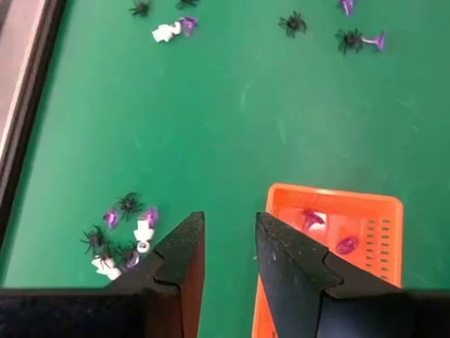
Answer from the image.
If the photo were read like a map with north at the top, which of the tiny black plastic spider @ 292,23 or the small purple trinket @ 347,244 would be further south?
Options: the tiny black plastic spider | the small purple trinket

the small purple trinket

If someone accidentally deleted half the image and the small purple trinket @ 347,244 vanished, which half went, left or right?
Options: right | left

right

